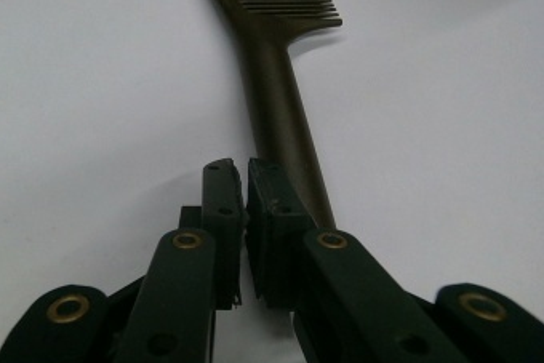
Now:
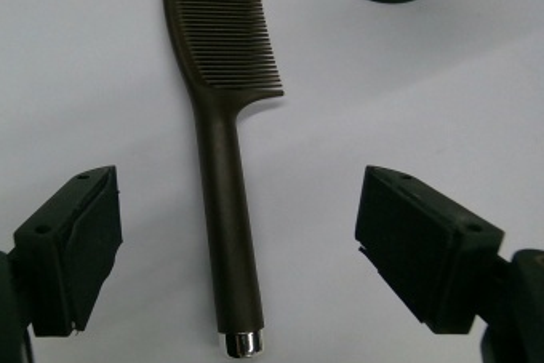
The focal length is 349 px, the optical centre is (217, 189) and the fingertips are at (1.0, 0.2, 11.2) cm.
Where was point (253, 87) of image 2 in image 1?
[305, 15]
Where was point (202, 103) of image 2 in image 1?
[246, 30]
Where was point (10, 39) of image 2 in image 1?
out of view
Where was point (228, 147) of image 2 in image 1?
[281, 73]
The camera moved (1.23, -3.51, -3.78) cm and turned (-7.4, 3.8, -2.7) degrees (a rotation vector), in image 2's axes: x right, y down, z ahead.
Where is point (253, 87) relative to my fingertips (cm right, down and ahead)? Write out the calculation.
Match in image 1: (305, 15)
Lens distortion: small
With the camera's turn undone = (305, 15) rotated by (7.4, -3.8, 2.7) degrees = (296, -38)
Shift in y = -38 - 87 = -125 px
Pixels from centre = -38 - 189 = -227 px
Depth = (focal length * move down - pixels from centre * move ahead) / shift = (349 * (-3.51) - (-227) * (-3.78)) / (-125) = (-1224.99 - 858.06) / (-125) = -2083.05 / (-125) = 16.7 cm
Right of the camera = (x - centre x) * depth / focal length = (253 - 217) * 16.7 / 349 = 1.7 cm
Down from the camera = (y - centre y) * depth / focal length = (87 - 189) * 16.7 / 349 = -4.9 cm
Offset = (right, down, depth) - fingertips = (1.7, -4.9, 16.7) - (1.0, 0.2, 11.2) = (0.7, -5.1, 5.5) cm
Would the fingertips close on that exact spot? no
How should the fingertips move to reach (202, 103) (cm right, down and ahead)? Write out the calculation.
Match in image 1: (246, 30)
Lens distortion: small
With the camera's turn undone = (246, 30) rotated by (7.4, -3.8, 2.7) degrees = (233, -26)
Shift in y = -26 - 103 = -129 px
Pixels from centre = -26 - 189 = -215 px
Depth = (focal length * move down - pixels from centre * move ahead) / shift = (349 * (-3.51) - (-215) * (-3.78)) / (-129) = (-1224.99 - 812.7) / (-129) = -2037.69 / (-129) = 15.8 cm
Right of the camera = (x - centre x) * depth / focal length = (202 - 217) * 15.8 / 349 = -0.7 cm
Down from the camera = (y - centre y) * depth / focal length = (103 - 189) * 15.8 / 349 = -3.9 cm
Offset = (right, down, depth) - fingertips = (-0.7, -3.9, 15.8) - (1.0, 0.2, 11.2) = (-1.7, -4.1, 4.6) cm
Would the fingertips close on that exact spot? no
